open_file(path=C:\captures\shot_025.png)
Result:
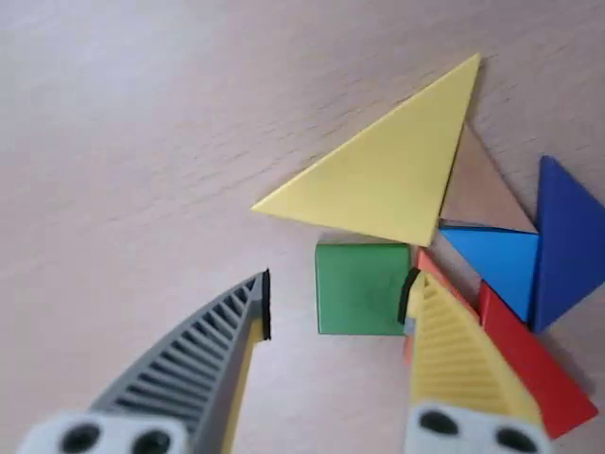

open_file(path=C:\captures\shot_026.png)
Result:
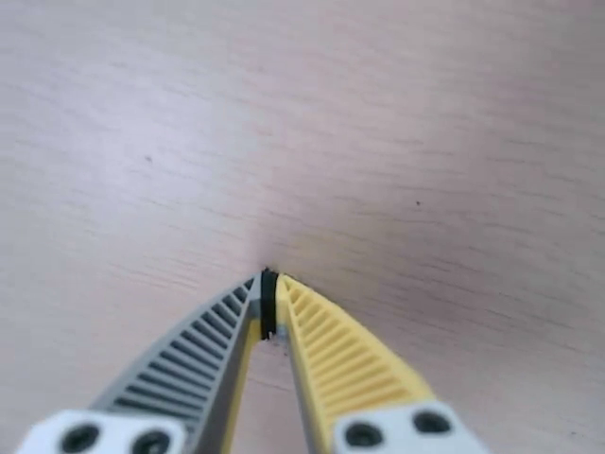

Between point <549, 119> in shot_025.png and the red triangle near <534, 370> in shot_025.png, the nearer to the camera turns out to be point <549, 119> in shot_025.png.
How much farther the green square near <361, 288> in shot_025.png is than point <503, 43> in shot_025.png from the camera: 2.5 cm.
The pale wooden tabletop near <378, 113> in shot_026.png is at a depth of 11.3 cm.
